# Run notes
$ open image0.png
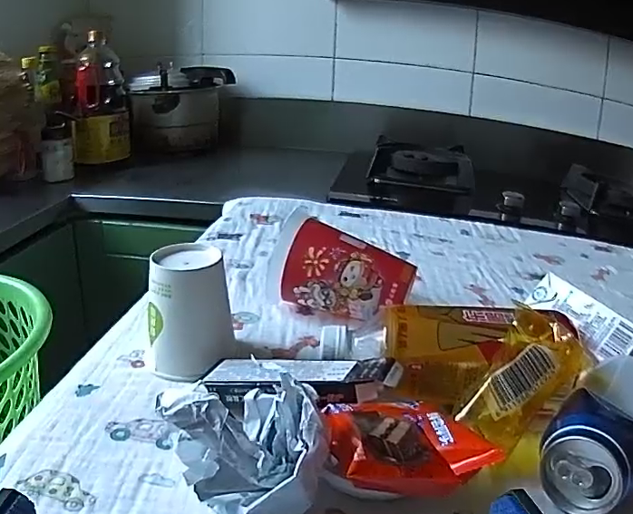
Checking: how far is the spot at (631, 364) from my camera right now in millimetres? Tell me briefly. Maybe 328 millimetres.
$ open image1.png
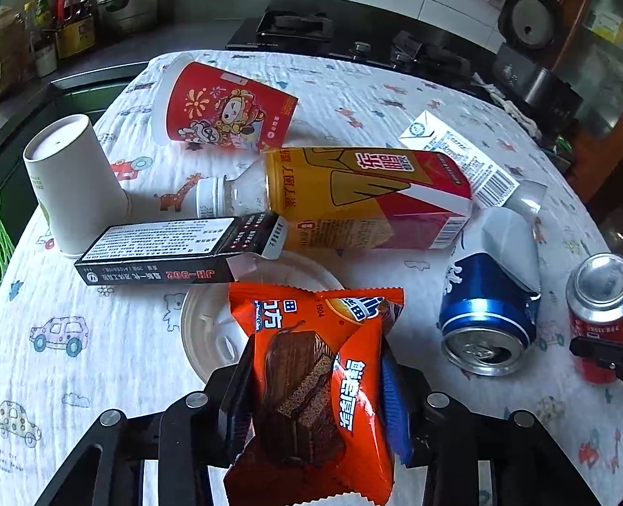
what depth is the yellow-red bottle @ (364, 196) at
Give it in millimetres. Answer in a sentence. The yellow-red bottle @ (364, 196) sits about 168 millimetres away.
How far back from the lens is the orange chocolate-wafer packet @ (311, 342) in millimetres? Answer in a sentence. The camera is 106 millimetres from the orange chocolate-wafer packet @ (311, 342).
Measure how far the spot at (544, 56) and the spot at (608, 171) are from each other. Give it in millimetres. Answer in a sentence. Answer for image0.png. They're about 316 millimetres apart.
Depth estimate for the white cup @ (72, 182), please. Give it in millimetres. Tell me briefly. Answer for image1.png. Around 138 millimetres.
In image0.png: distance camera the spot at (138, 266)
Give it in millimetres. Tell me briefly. About 939 millimetres.
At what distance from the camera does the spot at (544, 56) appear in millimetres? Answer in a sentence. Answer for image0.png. I'd estimate 1194 millimetres.
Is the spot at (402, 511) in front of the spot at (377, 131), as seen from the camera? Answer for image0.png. Yep
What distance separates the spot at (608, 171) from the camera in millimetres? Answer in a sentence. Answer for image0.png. I'd say 1241 millimetres.
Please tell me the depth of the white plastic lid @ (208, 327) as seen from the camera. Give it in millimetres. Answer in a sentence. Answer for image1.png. The depth is 157 millimetres.
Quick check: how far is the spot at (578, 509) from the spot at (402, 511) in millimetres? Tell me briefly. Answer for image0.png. 106 millimetres
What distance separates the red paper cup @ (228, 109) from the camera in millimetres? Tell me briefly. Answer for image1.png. Depth: 216 millimetres.
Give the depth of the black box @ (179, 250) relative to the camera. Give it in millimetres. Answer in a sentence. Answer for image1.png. The black box @ (179, 250) sits about 140 millimetres away.
